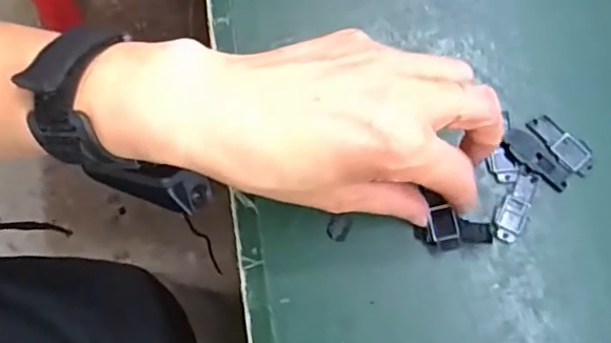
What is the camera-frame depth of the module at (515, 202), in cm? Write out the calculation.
Opposite edges: (532, 174), (499, 240)
Actual span across the line of sight ≈ 3.8 cm
Apparent span = sqrt((532 - 499)^2 + (240 - 174)^2) = 74 px
Focal length ≈ 610 px
Distance from the camera = focal length * actual span / apparent span = 610 * 3.8 / 74 = 31.3 cm
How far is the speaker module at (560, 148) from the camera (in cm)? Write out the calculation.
Opposite edges: (533, 118), (590, 169)
Actual span across the line of sight ≈ 4.0 cm
Apparent span = sqrt((590 - 533)^2 + (169 - 118)^2) = 76 px
Distance from the camera = focal length * actual span / apparent span = 610 * 4.0 / 76 = 32.1 cm
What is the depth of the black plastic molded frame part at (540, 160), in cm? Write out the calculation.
Opposite edges: (508, 130), (565, 187)
Actual span across the line of sight ≈ 4.2 cm
Apparent span = sqrt((565 - 508)^2 + (187 - 130)^2) = 81 px
Distance from the camera = focal length * actual span / apparent span = 610 * 4.2 / 81 = 31.6 cm
